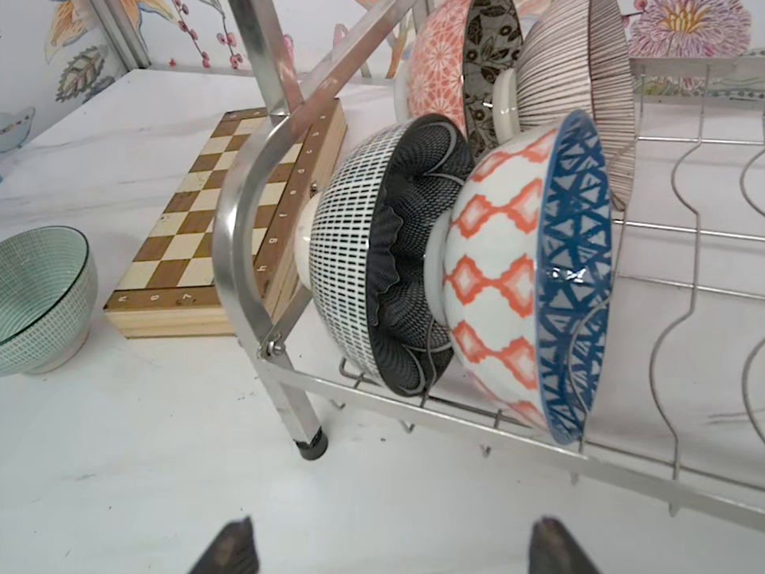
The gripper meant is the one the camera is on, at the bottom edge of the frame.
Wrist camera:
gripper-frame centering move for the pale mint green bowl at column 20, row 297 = 269 mm to the left; 126 mm down
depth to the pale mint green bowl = 400 mm
